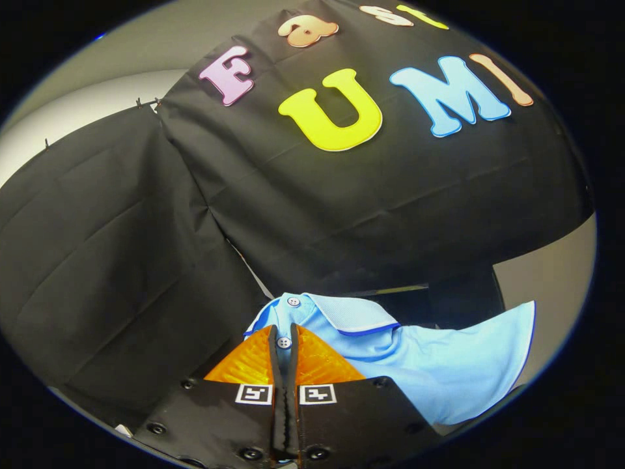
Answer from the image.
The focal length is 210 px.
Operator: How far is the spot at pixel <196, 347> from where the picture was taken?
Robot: roughly 61.3 centimeters
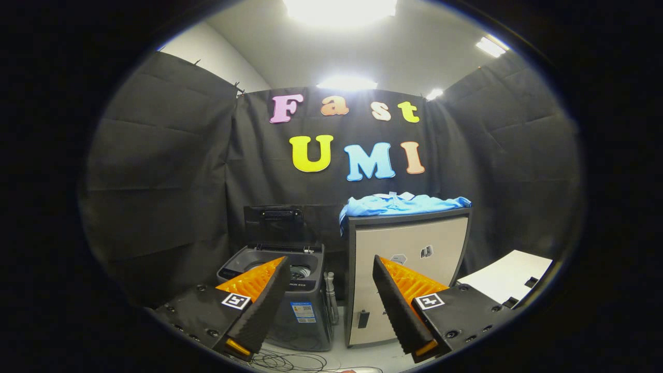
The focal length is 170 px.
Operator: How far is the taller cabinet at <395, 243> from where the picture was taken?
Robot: roughly 40.6 centimeters
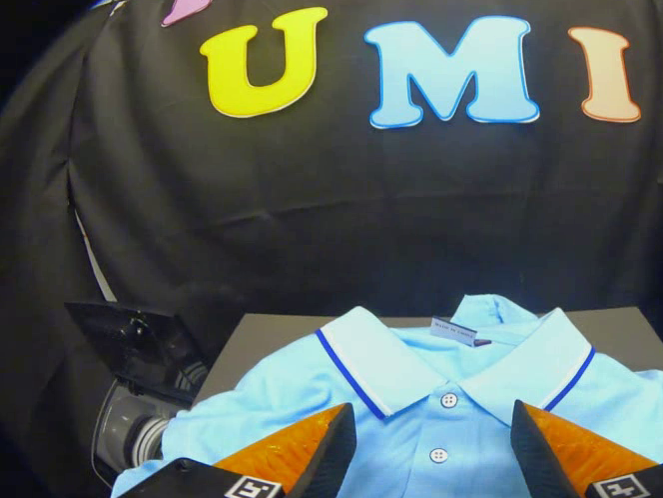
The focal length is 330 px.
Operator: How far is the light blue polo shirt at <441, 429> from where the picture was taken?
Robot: roughly 14.5 centimeters
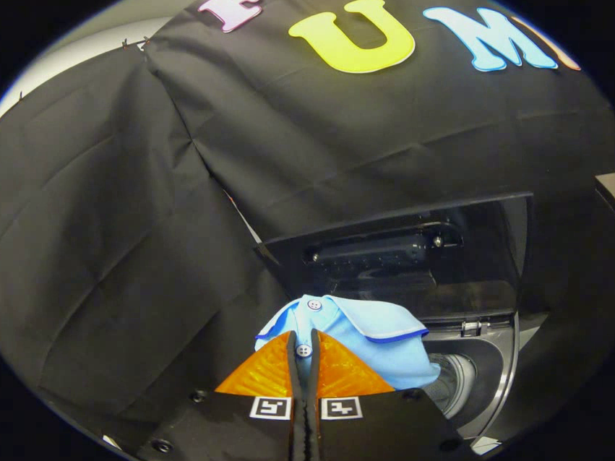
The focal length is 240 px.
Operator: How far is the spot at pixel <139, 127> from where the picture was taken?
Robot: roughly 54.8 centimeters
